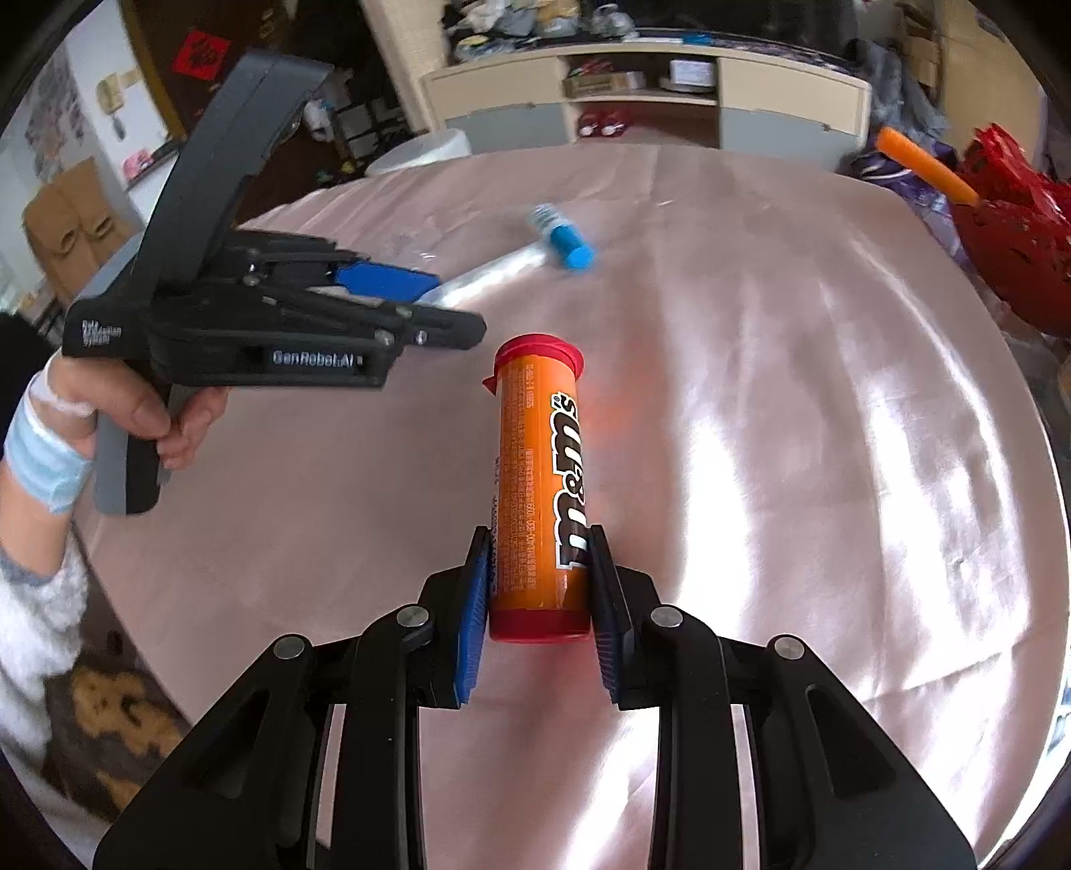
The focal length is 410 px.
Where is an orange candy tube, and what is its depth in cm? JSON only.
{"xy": [541, 520], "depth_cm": 10.3}
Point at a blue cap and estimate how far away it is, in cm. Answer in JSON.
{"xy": [574, 251], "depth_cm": 19.6}
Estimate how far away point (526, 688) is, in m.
0.10
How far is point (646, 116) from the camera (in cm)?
106.9
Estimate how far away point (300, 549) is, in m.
0.14
